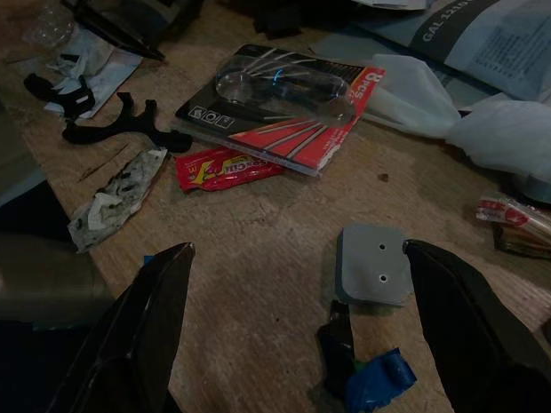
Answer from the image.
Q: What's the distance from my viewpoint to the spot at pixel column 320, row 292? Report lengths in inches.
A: ~7.8 inches
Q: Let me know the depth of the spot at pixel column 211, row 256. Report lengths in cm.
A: ~21.4 centimetres
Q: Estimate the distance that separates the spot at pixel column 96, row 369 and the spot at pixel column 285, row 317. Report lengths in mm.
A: ~138 millimetres
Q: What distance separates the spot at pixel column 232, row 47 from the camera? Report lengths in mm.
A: ~342 millimetres
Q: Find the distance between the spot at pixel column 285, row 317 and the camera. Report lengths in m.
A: ~0.192 metres
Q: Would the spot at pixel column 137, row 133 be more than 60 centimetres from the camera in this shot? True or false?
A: false
